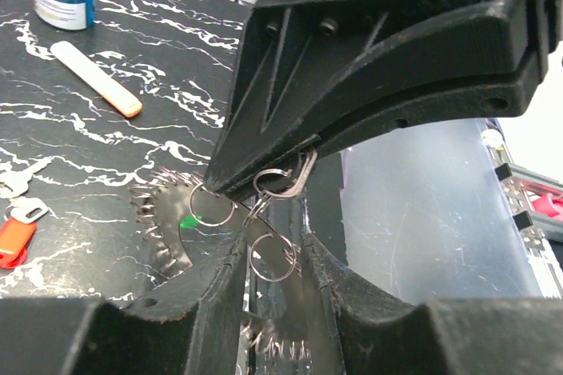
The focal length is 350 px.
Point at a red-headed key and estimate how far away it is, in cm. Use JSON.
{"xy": [7, 253], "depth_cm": 27.6}
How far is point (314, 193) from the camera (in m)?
0.46
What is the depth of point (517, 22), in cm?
8.5
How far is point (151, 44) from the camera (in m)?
0.47
